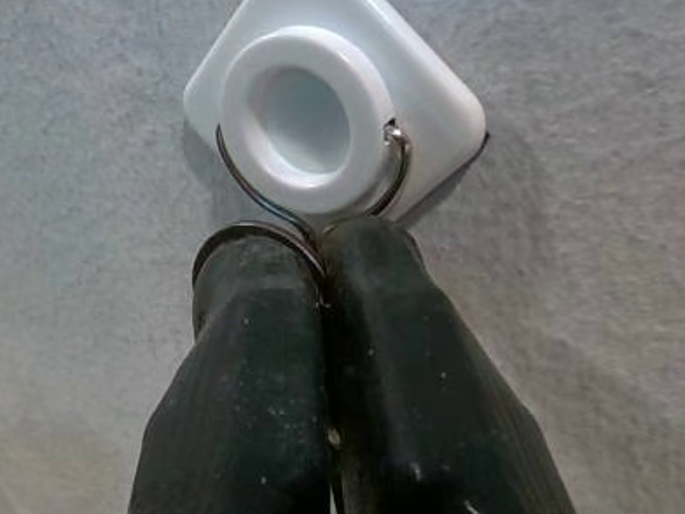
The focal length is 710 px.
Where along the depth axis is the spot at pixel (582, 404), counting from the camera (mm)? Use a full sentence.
Looking through the camera, the spot at pixel (582, 404) is about 115 mm away.

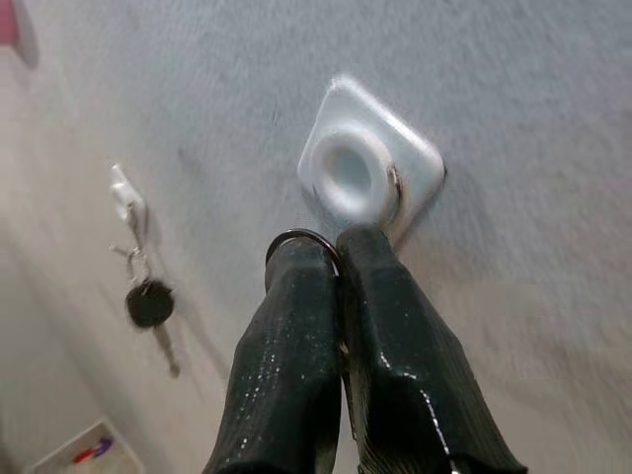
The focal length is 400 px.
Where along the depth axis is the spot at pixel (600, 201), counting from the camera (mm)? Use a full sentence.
Looking through the camera, the spot at pixel (600, 201) is about 76 mm away.

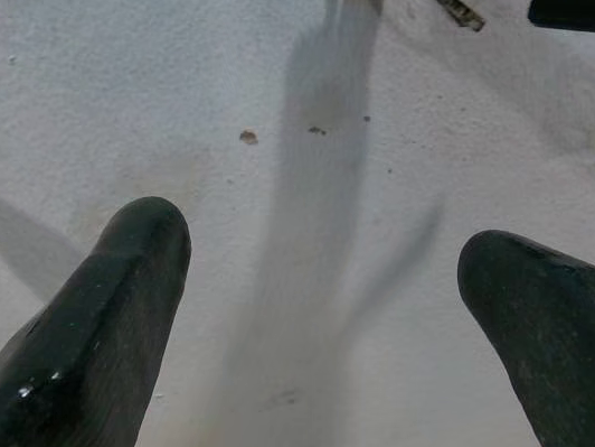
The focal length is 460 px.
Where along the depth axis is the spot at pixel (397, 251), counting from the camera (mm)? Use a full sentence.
Looking through the camera, the spot at pixel (397, 251) is about 276 mm away.

